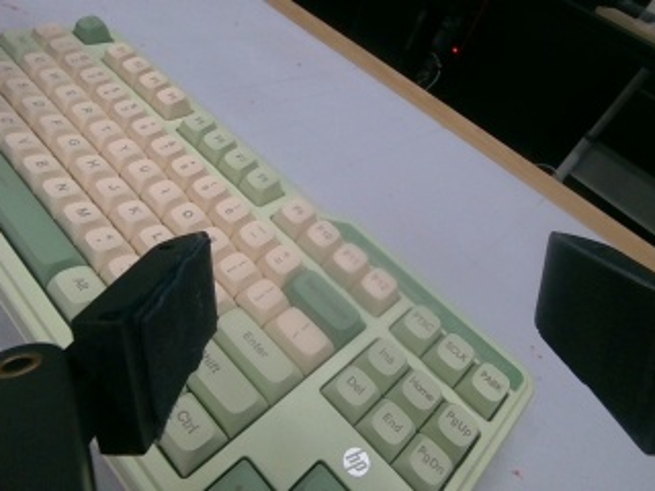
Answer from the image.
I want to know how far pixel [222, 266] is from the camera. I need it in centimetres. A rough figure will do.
20
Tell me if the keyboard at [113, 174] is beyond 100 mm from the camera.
yes
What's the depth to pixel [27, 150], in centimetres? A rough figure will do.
22
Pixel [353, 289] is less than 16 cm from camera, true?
no
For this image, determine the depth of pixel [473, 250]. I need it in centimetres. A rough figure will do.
32
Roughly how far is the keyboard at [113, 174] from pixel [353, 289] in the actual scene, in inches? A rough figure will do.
5
